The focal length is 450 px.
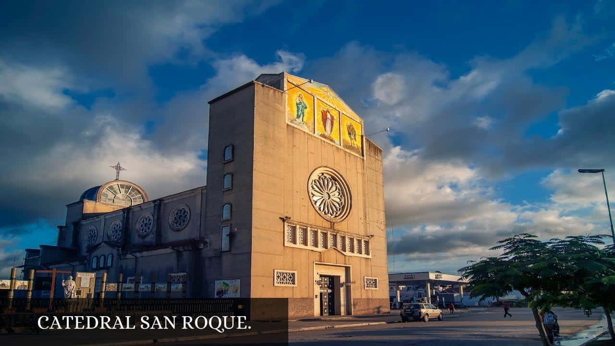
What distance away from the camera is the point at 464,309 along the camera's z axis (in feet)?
223

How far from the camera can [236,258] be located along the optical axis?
3400cm

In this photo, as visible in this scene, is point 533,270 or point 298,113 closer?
point 533,270

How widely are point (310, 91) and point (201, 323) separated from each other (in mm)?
24430

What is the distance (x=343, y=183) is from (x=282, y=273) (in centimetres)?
1328

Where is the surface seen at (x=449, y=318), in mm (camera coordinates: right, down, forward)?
(12501, 12754, 39781)

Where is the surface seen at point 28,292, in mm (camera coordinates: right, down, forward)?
(-15061, 6462, 24438)

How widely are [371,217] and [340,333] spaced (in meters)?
25.9

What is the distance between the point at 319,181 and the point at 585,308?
2958cm

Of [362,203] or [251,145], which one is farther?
[362,203]

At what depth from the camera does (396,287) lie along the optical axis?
74000 millimetres

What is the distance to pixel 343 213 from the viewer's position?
4438 centimetres

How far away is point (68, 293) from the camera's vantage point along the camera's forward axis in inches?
1206

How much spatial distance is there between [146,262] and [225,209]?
12.8 meters

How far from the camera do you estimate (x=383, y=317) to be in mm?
39812

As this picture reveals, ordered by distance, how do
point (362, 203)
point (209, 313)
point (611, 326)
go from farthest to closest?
1. point (362, 203)
2. point (209, 313)
3. point (611, 326)

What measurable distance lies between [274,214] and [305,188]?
16.8ft

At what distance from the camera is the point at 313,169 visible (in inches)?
1633

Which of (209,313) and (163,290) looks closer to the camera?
(209,313)

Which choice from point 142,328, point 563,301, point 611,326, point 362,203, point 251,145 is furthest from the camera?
point 362,203

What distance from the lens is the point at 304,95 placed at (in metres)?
42.2

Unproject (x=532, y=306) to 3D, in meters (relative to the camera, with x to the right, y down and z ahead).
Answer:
(7.38, 4.40, 14.90)

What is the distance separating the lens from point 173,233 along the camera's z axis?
44469 mm
